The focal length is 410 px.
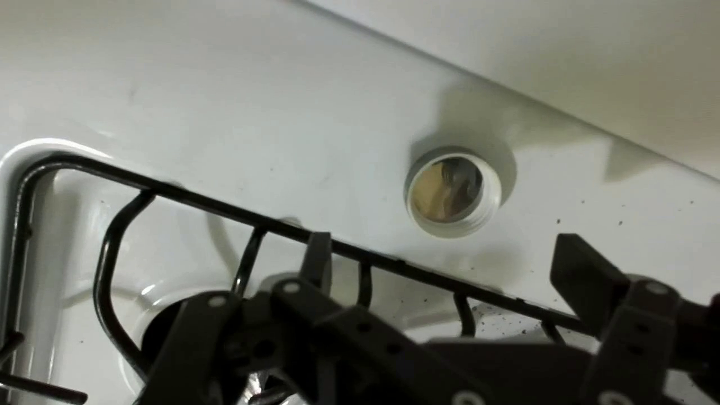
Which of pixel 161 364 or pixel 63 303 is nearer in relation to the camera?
pixel 161 364

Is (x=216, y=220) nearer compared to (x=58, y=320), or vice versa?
(x=216, y=220)

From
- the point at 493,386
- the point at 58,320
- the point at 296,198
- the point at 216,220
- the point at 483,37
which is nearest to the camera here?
the point at 493,386

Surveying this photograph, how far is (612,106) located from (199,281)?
9.37 inches

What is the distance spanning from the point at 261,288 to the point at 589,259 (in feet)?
0.591

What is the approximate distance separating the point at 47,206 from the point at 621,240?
0.303 meters

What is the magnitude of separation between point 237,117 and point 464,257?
0.443 feet

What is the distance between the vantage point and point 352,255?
0.217 meters

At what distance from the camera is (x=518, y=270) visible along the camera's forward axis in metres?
0.225

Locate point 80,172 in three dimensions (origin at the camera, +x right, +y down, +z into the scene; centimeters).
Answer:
(-14.6, -1.6, 21.3)

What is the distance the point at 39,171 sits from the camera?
19.7cm

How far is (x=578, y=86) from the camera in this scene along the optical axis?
0.186 metres

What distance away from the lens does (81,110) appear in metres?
0.185

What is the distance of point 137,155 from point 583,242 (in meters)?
0.193

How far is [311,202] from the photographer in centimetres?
20.6

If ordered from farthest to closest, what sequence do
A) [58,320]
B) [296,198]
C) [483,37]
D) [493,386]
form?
[58,320] > [296,198] > [483,37] > [493,386]

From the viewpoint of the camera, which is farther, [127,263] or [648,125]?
[127,263]

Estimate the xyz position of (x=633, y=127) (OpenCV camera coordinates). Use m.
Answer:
(0.127, -0.036, 0.194)

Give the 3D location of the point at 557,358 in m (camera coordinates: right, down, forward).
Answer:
(0.043, 0.034, 0.091)

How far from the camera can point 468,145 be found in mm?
198

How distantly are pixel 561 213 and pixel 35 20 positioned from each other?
0.834 feet

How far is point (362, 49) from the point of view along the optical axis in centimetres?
17.9

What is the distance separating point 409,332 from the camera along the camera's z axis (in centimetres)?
26.6
